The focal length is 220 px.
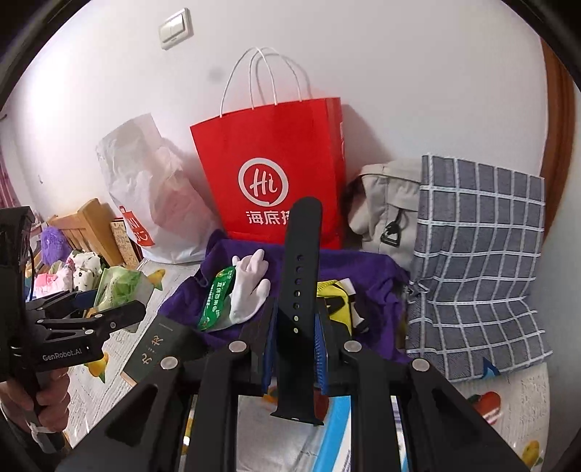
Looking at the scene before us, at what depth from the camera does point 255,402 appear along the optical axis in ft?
0.756

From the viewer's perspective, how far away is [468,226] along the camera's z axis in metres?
0.228

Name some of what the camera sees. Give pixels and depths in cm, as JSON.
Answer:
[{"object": "black watch strap", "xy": [300, 283], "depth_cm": 11.0}]

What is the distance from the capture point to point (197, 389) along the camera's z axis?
6.2cm

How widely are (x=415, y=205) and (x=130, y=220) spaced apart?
1.671 ft

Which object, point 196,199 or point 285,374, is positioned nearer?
point 285,374

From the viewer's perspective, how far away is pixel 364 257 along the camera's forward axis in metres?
0.356

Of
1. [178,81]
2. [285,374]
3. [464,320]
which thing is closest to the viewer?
[285,374]

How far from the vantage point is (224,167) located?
339 mm

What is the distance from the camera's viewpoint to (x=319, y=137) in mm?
273

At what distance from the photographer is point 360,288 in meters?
0.338

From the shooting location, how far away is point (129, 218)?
0.353 m

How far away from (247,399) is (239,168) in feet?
1.098

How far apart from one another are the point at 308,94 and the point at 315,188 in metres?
0.186

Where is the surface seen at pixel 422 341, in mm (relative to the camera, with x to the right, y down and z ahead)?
(159, 118, 228)

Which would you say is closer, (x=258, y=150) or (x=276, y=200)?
(x=258, y=150)

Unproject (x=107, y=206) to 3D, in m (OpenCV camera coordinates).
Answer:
(-0.814, -0.175, 0.707)

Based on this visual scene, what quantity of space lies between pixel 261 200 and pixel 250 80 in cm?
24.2
